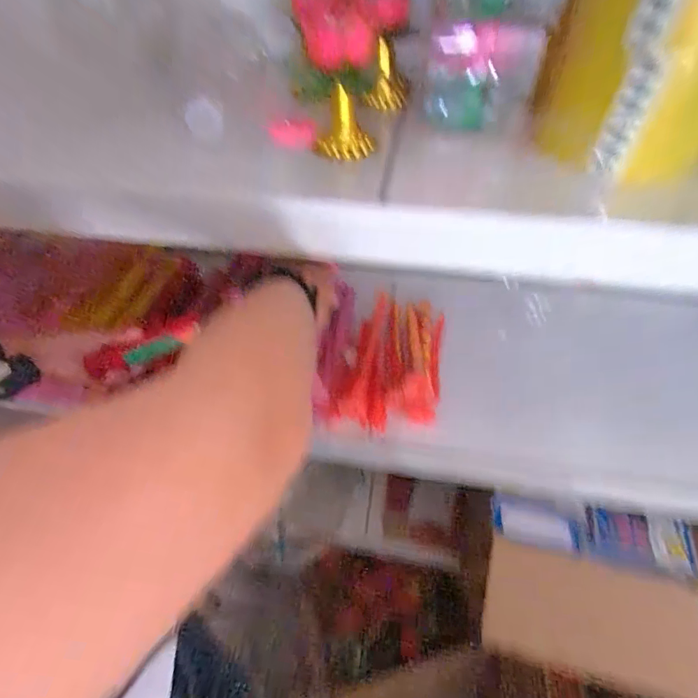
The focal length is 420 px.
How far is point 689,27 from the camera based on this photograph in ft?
0.927

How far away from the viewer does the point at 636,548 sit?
2.009ft

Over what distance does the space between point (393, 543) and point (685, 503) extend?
0.544 meters

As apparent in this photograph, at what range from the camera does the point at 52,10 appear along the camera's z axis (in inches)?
14.68

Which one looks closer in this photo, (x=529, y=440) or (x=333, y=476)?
(x=529, y=440)

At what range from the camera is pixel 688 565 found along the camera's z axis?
58.6 centimetres

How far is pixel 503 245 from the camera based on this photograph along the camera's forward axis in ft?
1.046

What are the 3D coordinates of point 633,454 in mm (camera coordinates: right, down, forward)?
(369, 138, 542)

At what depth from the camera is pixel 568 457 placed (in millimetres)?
558

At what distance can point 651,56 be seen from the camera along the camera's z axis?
0.298 m

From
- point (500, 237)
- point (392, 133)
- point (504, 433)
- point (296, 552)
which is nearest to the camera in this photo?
point (500, 237)

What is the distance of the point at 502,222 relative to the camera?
0.292 meters

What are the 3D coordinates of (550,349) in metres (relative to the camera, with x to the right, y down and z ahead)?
(0.295, 0.001, 0.610)

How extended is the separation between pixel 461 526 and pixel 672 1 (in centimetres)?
84.8

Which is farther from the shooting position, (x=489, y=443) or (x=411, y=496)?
(x=411, y=496)

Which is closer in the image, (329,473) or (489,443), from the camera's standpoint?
(489,443)

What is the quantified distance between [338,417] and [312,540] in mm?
425

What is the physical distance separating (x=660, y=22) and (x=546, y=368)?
0.415 m

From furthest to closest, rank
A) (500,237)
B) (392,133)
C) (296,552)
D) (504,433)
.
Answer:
(296,552), (504,433), (392,133), (500,237)

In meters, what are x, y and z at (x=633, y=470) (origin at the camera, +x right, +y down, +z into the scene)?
(0.362, 0.154, 0.531)

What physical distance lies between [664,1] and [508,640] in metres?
0.718

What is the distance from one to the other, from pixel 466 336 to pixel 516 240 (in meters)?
0.308

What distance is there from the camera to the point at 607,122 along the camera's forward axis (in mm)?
336
